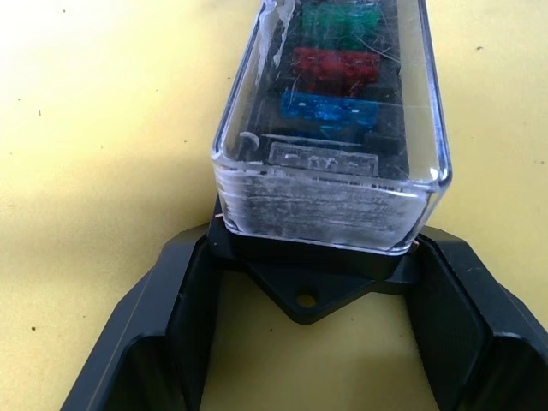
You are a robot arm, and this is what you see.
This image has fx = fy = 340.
Compute the norm of the vector from the spot at pixel x=245, y=336 to the spot at pixel x=30, y=247. Measure in cm. Just the number.
6.5
What distance separates the spot at pixel x=392, y=326 from the camera, in cm? Just the number.
8.3
How far from the camera would you say the spot at pixel x=425, y=397 is, in cm? Just the number.
7.3
Tell me the distance from the viewpoint to the spot at pixel x=245, y=336. Measure in cm. Just the number.
8.1
Report the depth value at the spot at pixel x=247, y=300. Measure in cm. Just the number.
8.6
